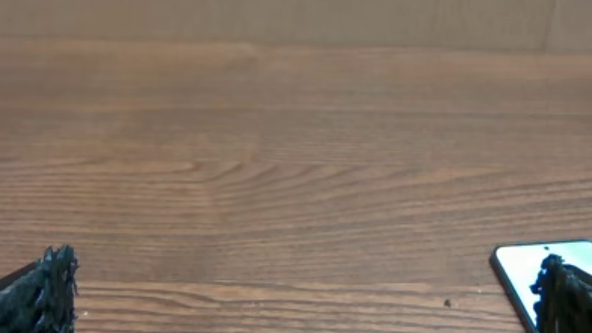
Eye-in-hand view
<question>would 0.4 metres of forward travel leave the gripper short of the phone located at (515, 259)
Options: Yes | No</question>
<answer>No</answer>
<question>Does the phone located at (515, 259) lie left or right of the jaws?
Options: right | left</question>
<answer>right</answer>
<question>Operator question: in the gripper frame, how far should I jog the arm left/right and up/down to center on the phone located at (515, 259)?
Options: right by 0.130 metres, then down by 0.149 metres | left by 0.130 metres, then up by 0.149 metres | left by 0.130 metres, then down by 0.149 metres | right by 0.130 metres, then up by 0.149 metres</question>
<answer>right by 0.130 metres, then down by 0.149 metres</answer>
